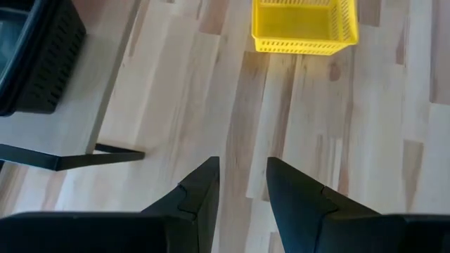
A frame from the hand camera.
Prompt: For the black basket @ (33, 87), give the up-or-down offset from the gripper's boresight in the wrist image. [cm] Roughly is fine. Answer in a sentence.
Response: Offset is 3 cm up.

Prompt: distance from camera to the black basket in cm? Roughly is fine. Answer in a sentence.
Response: The depth is 16 cm.

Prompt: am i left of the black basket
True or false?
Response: false

